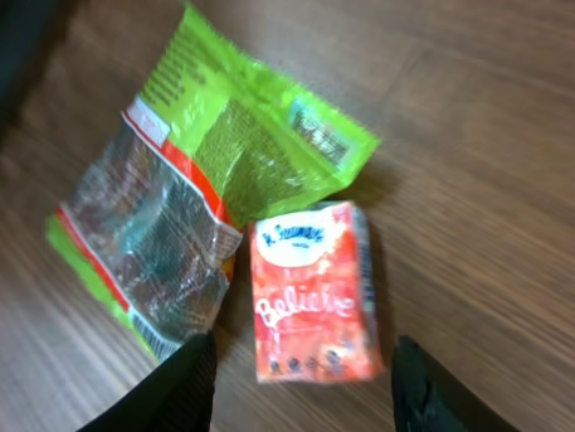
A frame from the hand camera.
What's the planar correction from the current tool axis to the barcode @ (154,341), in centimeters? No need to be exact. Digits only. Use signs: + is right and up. [-7, -7]
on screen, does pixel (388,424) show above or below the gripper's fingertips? Below.
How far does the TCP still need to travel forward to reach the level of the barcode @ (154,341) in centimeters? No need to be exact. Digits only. 8
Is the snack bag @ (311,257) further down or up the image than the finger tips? Up.
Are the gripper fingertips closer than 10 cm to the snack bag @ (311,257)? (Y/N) Y.
